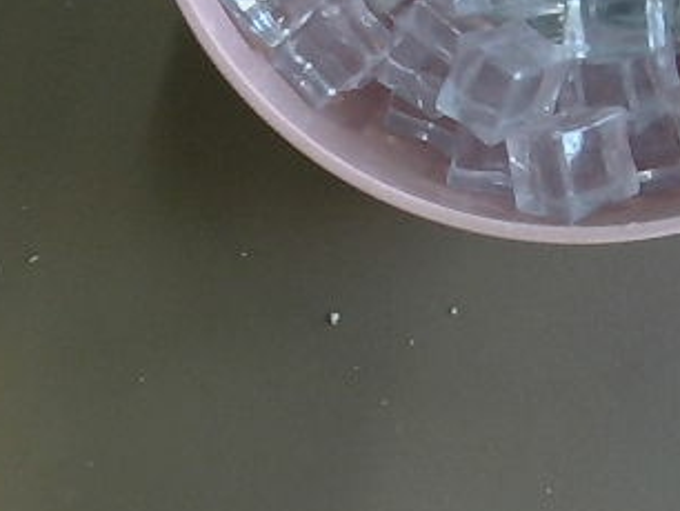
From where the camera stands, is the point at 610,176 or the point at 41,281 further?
the point at 41,281

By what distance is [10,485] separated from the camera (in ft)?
1.088

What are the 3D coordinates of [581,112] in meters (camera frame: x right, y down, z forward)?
(0.057, -0.034, 0.244)

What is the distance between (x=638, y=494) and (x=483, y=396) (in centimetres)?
5.5

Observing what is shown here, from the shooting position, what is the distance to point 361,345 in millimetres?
321

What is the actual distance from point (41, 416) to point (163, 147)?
0.095 metres

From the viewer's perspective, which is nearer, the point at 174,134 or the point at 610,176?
the point at 610,176

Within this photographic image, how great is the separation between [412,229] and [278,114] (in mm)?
102

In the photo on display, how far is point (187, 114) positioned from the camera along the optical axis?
0.329 meters

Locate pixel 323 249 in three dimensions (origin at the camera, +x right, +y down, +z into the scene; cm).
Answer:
(-0.5, -0.2, 32.3)

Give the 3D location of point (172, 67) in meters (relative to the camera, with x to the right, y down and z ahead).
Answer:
(-0.054, -0.060, 0.330)

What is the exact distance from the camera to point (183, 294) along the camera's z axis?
1.075 ft

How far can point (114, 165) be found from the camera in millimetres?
331

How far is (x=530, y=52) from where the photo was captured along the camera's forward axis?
0.240 metres

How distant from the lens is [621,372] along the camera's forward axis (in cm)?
31.3

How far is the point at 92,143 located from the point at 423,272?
0.374ft

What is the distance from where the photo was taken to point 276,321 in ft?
1.064

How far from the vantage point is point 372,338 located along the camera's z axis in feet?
1.053

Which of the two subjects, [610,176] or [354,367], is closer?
[610,176]

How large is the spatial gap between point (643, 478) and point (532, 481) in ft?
0.110

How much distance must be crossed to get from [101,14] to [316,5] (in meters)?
0.102
